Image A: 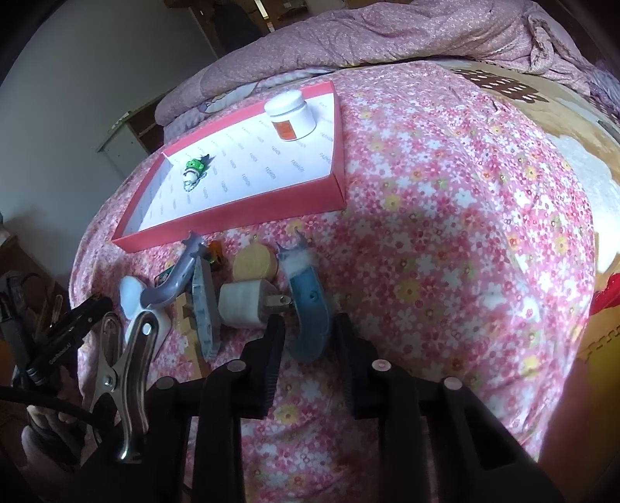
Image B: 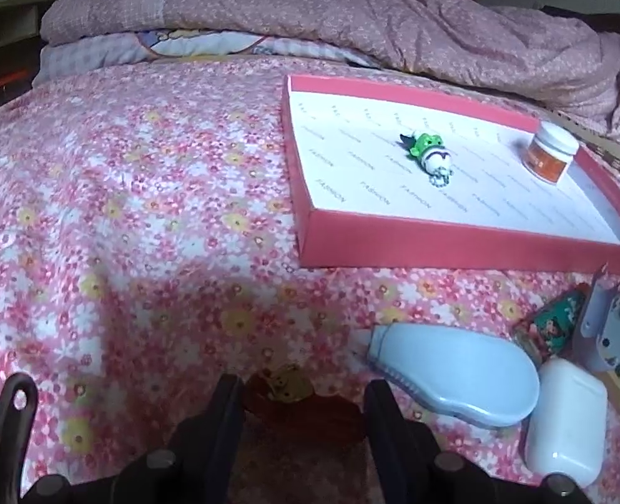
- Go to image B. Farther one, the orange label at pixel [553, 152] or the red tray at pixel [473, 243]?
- The orange label
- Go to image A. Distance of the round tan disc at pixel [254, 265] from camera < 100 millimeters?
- No
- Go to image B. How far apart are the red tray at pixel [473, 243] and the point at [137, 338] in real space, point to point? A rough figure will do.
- Roughly 157 millimeters
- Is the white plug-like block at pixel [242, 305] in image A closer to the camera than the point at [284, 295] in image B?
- Yes
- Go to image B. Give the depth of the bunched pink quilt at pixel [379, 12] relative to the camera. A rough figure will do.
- Roughly 716 millimeters
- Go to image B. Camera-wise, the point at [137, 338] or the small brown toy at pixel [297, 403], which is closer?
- The small brown toy at pixel [297, 403]
